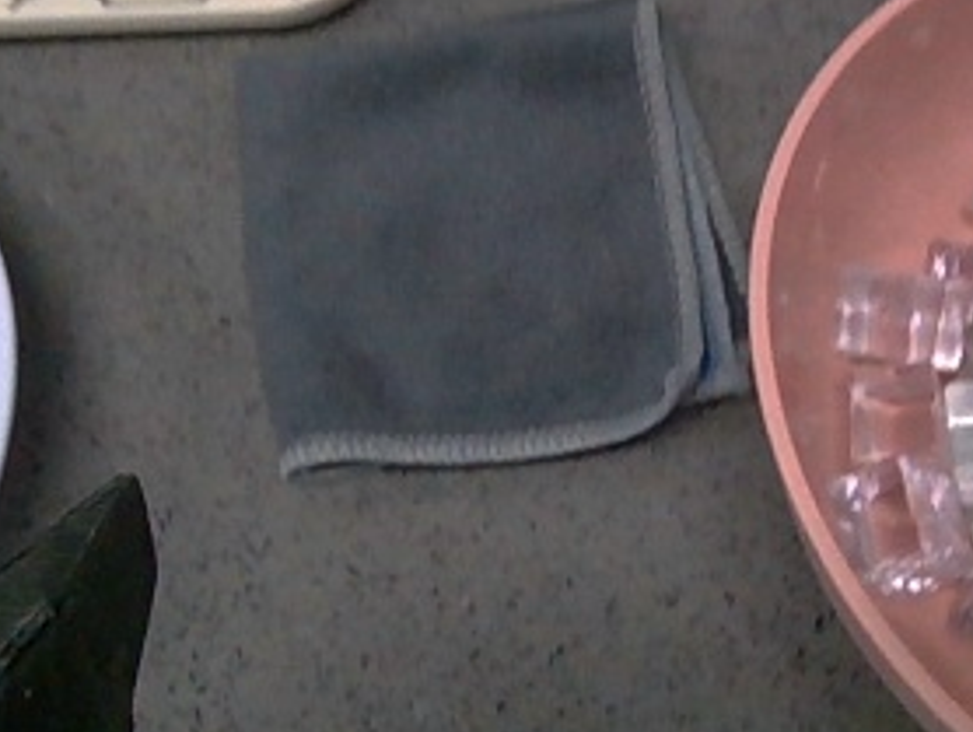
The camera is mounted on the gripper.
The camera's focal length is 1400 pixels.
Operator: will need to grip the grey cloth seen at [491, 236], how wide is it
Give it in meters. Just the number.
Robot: 0.123
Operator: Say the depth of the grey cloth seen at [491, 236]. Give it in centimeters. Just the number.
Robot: 35.7
